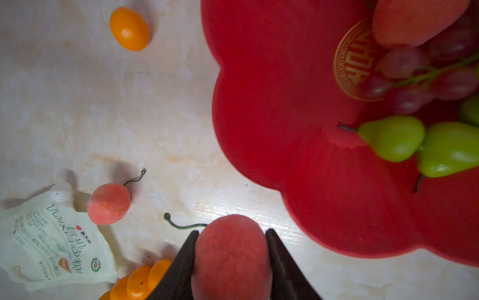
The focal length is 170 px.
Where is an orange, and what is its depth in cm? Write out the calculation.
Position in the image: (128, 26)
Edge pixels: (115, 38), (144, 19)
Size in the image = √((144 - 115)² + (38 - 19)²) = 35 px
Physical size ≈ 3.1 cm
Depth = focal length · physical size / size in the image = 170 · 3.1 / 35 = 15.1 cm
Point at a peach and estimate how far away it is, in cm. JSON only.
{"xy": [232, 272], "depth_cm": 6.7}
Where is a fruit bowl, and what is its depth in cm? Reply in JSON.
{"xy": [287, 93], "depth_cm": 14.5}
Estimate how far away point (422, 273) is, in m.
0.150
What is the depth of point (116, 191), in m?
0.189
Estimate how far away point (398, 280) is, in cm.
15.5
